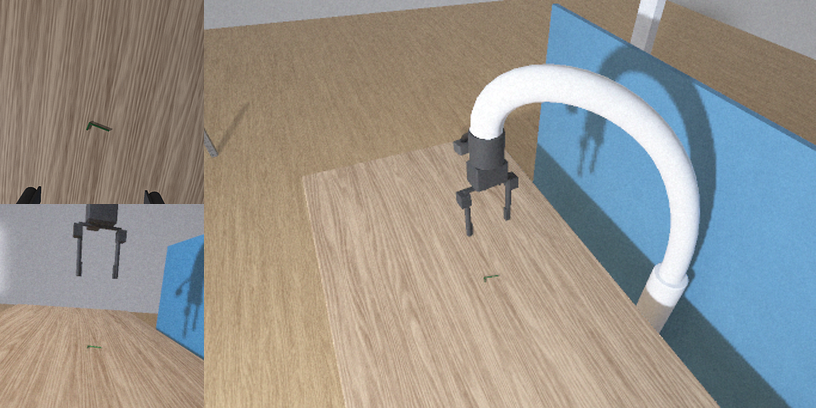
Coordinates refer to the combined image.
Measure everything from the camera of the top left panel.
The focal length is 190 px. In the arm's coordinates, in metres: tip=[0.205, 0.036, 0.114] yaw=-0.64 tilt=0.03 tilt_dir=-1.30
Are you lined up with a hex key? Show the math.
Hex key: at (96, 126)
Going straight down, the gripper lands at: (93, 127)
Gap right in the picture ~ 0.005 m
Gap up in the picture ~ 0.001 m
Picture right, in the arm's axes = (cos(yaw), sin(yaw)) = (cos(-0.64), sin(-0.64)) = (0.802, -0.597)
Picture up, in the arm's axes = (-sin(yaw), cos(yaw)) = (0.597, 0.802)
Move = gap right * picture right + gap up * picture up = 0.005 * (0.802, -0.597) + 0.001 * (0.597, 0.802) = (0.005, -0.002) m
Target = tip + move = (0.205, 0.036) + (0.005, -0.002) = (0.210, 0.034) m
Distance to move = sqrt(0.005**2 + (-0.002)**2) = 0.005 m
Lined up (within 0.02 m)? 0.005 < 0.02, so yes
